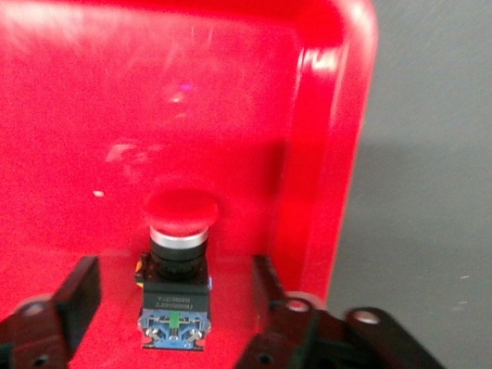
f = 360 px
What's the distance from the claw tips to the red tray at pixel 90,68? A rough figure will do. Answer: 11cm
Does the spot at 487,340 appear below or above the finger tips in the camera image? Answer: below
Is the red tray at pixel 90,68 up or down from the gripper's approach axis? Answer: up
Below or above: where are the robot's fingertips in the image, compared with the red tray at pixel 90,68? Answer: below
